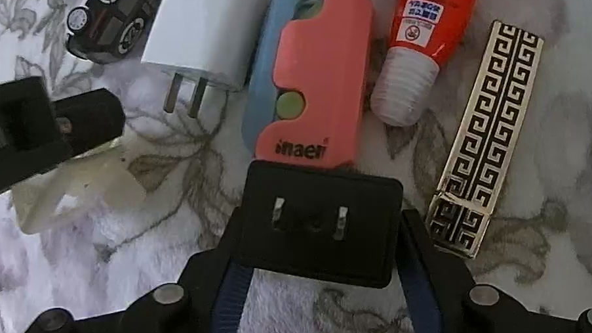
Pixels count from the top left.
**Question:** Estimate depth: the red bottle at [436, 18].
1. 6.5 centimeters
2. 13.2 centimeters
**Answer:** 2

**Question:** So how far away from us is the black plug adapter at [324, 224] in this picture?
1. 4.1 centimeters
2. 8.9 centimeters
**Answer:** 2

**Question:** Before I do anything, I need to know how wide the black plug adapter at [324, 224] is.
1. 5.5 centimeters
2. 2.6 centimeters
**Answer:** 2

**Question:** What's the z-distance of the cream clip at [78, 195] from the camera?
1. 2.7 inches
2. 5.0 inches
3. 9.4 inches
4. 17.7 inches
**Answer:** 2

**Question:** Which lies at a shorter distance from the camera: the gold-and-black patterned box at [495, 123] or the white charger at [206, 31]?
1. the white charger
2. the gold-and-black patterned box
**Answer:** 2

